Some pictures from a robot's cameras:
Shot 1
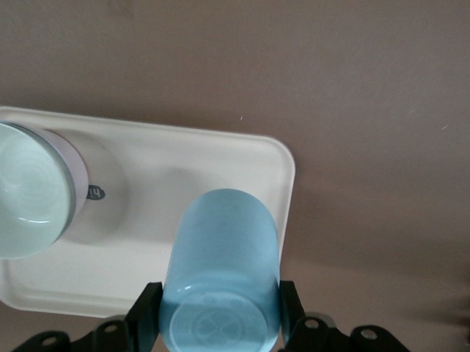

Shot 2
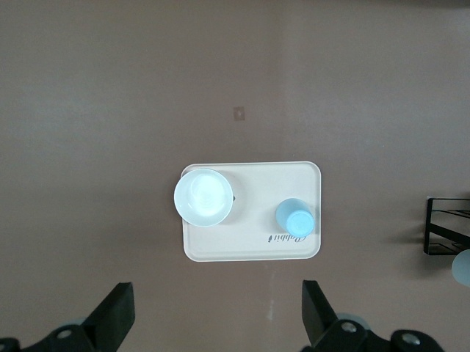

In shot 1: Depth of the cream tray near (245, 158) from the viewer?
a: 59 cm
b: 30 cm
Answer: b
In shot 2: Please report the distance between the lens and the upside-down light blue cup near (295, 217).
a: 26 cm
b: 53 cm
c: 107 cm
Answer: b
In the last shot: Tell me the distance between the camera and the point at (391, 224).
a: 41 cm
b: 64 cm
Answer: b
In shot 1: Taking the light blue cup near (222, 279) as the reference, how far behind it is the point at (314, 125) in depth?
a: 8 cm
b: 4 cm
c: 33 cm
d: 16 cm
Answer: d
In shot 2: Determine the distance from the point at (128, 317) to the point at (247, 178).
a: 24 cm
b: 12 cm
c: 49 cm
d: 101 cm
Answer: c
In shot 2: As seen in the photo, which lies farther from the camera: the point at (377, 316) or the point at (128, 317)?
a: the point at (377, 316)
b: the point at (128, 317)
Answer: a
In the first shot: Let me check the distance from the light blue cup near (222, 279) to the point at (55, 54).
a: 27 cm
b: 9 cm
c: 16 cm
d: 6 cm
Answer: a
